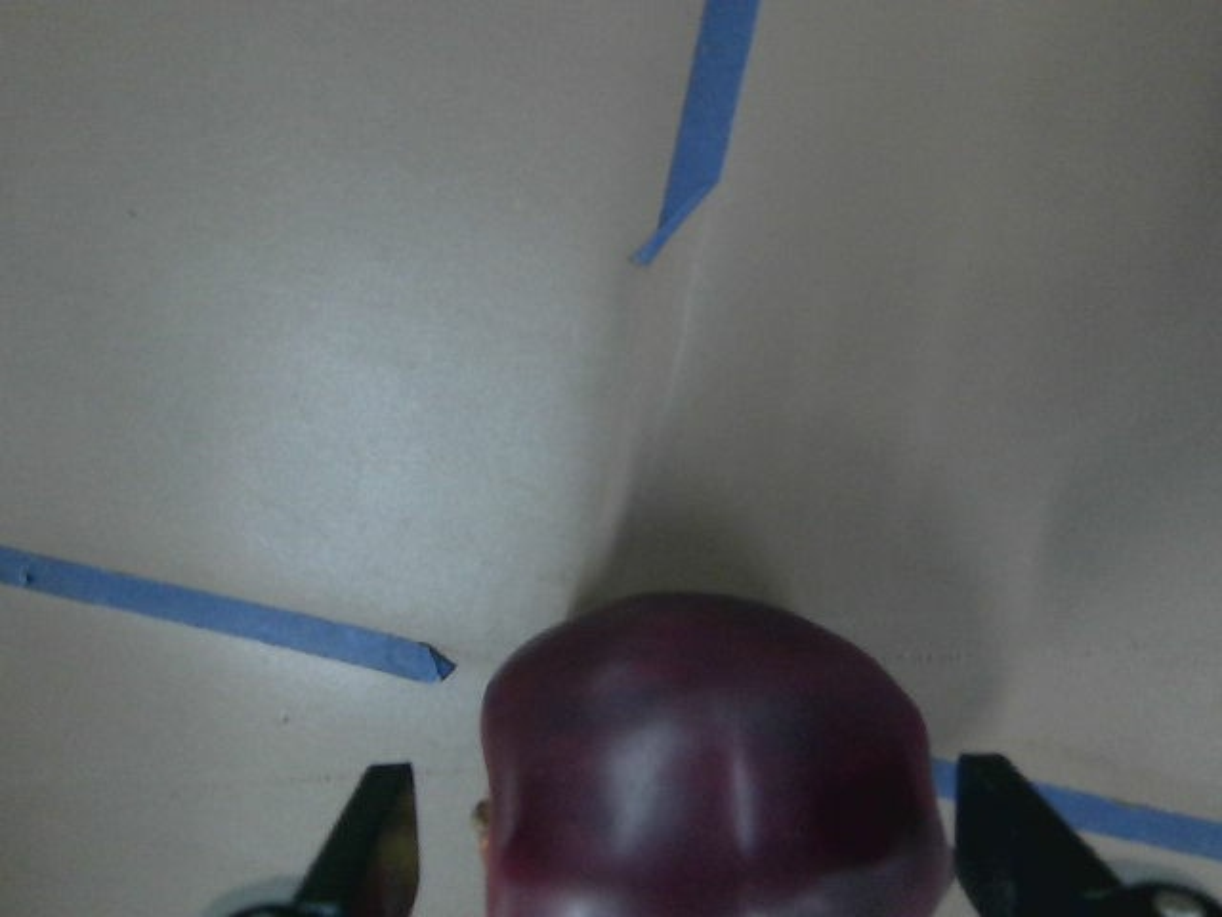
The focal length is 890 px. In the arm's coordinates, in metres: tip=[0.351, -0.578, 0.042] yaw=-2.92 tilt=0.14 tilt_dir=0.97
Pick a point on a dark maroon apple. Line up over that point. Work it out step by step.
Dark maroon apple: pixel (701, 755)
Going straight down, the gripper lands at: (680, 778)
Error right in the image ≈ 0.004 m
Error up in the image ≈ 0.013 m
Image right, in the arm's axes = (cos(yaw), sin(yaw)) = (cos(-2.92), sin(-2.92)) = (-0.976, -0.220)
Image up, in the arm's axes = (-sin(yaw), cos(yaw)) = (0.220, -0.976)
Move = error right × image right + error up × image up = 0.004 × (-0.976, -0.220) + 0.013 × (0.220, -0.976) = (-0.001, -0.014) m
Goal = tip + move = (0.351, -0.578) + (-0.001, -0.014) = (0.350, -0.592) m
Distance to move = √((-0.001)² + (-0.014)²) = 0.014 m
Lined up to begin with (within 0.02 m)? 0.014 < 0.02, so yes
